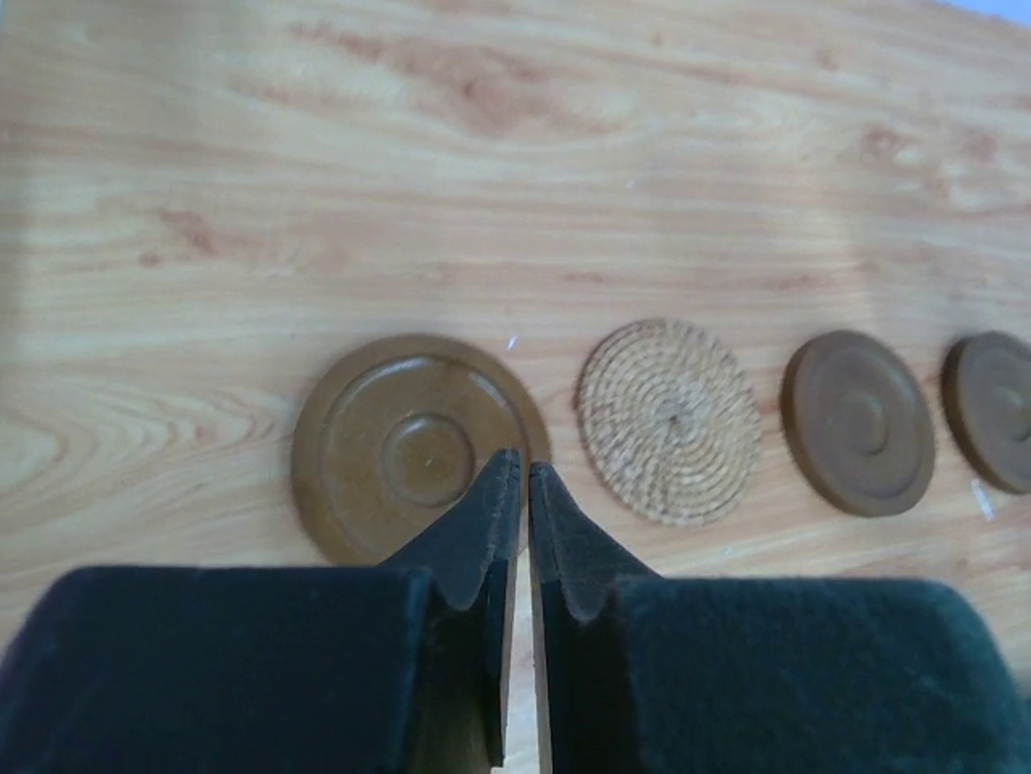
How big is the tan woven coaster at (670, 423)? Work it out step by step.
Actual span ≈ 10.6 cm
Edges: (623, 327), (718, 518)
Apparent span = √((718 − 623)² + (518 − 327)²) = 213 px
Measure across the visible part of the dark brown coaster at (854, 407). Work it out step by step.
Actual span ≈ 10.6 cm
Edges: (835, 333), (880, 514)
Apparent span = √((880 − 835)² + (514 − 333)²) = 187 px
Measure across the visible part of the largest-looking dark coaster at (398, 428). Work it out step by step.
Actual span ≈ 10.4 cm
Edges: (296, 497), (511, 373)
Apparent span = √((511 − 296)² + (497 − 373)²) = 248 px
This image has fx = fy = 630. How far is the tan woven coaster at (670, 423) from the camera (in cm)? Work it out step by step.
Depth = focal length × actual span ÷ apparent span = 630 × 10.6 ÷ 213 = 31.4 cm
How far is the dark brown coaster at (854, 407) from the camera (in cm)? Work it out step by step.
Depth = focal length × actual span ÷ apparent span = 630 × 10.6 ÷ 187 = 35.7 cm
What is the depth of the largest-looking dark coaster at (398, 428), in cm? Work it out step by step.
Depth = focal length × actual span ÷ apparent span = 630 × 10.4 ÷ 248 = 26.4 cm
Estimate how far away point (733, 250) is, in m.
0.369
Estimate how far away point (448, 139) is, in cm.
31.8
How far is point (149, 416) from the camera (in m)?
0.237
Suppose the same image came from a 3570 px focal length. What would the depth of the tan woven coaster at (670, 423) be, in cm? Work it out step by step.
Depth = focal length × actual span ÷ apparent span = 3570 × 10.6 ÷ 213 = 177.7 cm
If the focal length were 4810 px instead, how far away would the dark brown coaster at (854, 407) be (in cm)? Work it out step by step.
Depth = focal length × actual span ÷ apparent span = 4810 × 10.6 ÷ 187 = 272.7 cm
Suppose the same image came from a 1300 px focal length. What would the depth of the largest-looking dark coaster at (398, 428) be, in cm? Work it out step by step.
Depth = focal length × actual span ÷ apparent span = 1300 × 10.4 ÷ 248 = 54.5 cm
